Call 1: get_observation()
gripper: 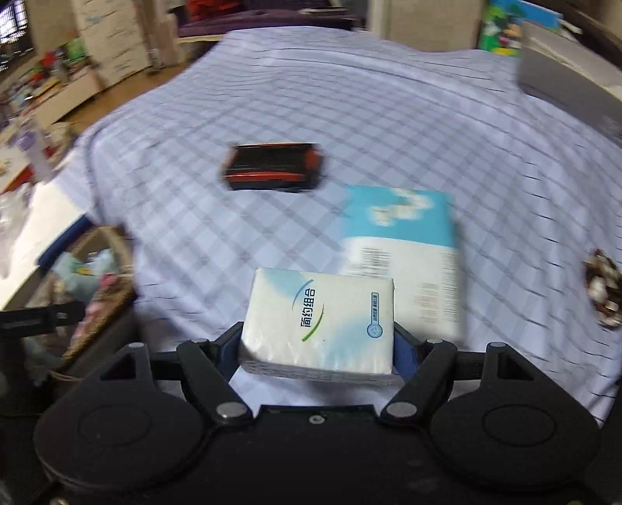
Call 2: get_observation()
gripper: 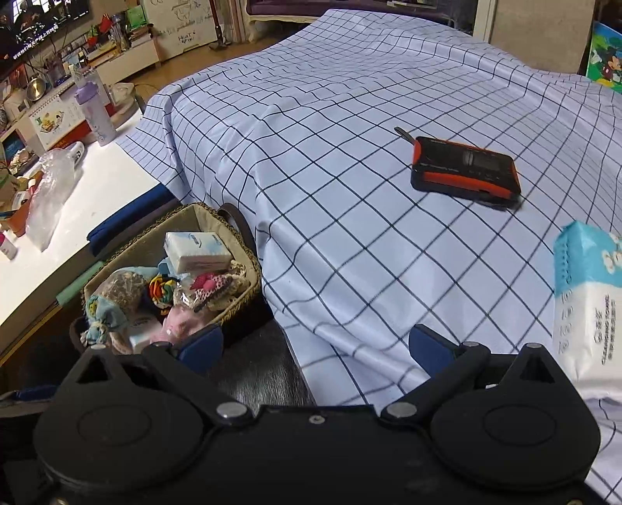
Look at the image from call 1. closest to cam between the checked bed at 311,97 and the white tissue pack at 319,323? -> the white tissue pack
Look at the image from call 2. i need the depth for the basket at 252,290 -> approx. 30.8cm
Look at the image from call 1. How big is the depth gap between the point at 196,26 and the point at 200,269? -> approx. 117.4cm
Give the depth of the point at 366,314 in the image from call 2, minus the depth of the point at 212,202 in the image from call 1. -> -11.3cm
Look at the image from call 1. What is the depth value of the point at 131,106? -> approx. 60.5cm
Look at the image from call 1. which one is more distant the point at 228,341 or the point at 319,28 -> the point at 319,28
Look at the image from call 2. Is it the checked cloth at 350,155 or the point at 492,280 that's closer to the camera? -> the point at 492,280
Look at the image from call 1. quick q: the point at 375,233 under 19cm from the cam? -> no
